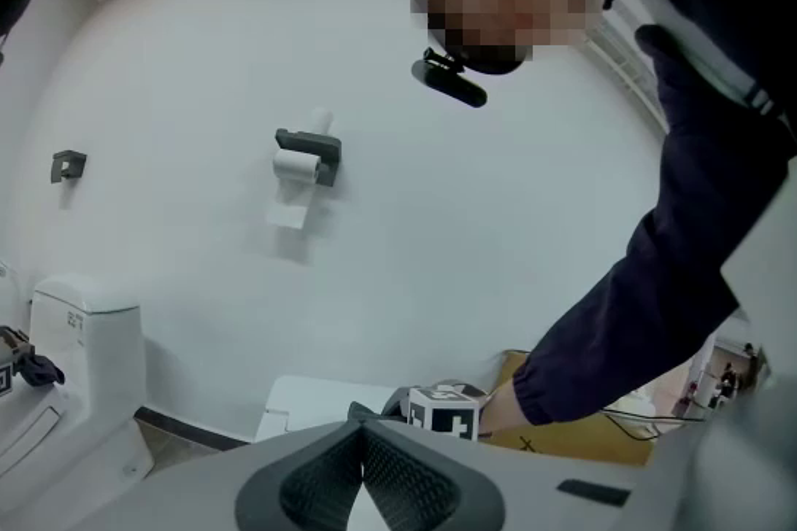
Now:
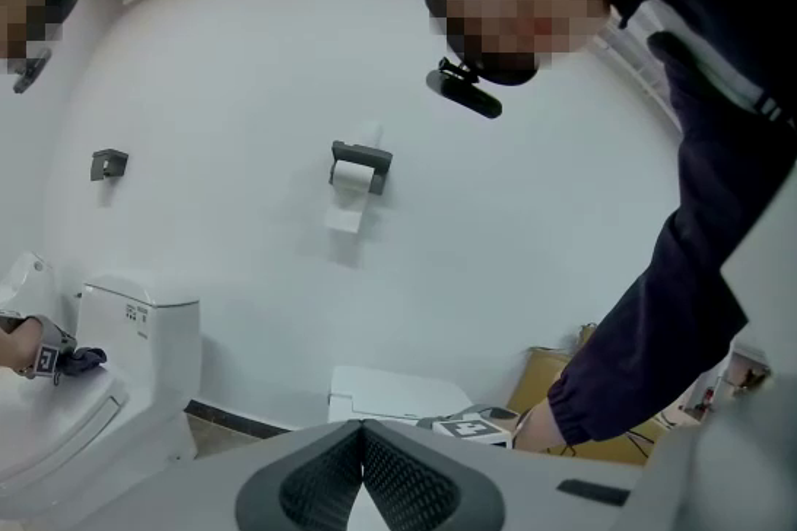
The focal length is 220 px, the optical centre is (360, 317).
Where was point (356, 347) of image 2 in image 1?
[308, 354]
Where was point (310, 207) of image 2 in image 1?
[254, 202]
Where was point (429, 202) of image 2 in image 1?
[385, 193]
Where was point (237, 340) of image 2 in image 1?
[185, 346]
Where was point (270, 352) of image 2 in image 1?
[219, 359]
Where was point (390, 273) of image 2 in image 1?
[341, 272]
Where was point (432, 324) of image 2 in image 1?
[390, 328]
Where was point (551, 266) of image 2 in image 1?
[523, 263]
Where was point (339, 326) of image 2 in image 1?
[288, 330]
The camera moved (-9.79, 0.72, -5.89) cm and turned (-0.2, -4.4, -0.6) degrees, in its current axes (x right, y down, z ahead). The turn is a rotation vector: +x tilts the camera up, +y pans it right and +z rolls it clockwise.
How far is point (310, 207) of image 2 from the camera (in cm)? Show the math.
Same point in image 1: (254, 202)
Lens distortion: too large to triangulate
Estimated depth ≈ 62.5 cm
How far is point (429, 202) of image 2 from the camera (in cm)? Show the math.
Same point in image 1: (385, 193)
Lens distortion: too large to triangulate
Estimated depth ≈ 62.3 cm
